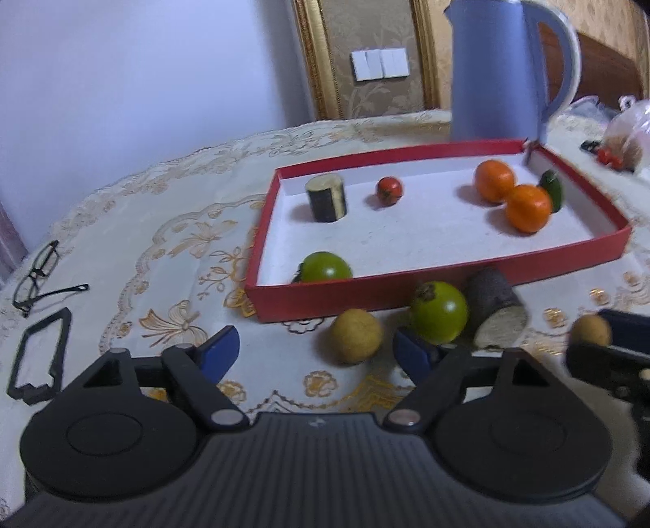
Q1. Rotating the picture 90 degrees counterclockwise, which would sit farther left, the cherry tomato seen at (389, 187) or the brown-yellow fruit seen at (355, 332)?
A1. the cherry tomato

Q2. Turning the camera which way, left or right, would succeed in moving the green tomato seen at (438, 308) toward the centre of the frame?
A2. right

Q3. Reading the picture upward from its lower edge, which comes last, the cherry tomato seen at (389, 187) or the green tomato seen at (438, 308)?
A3. the cherry tomato

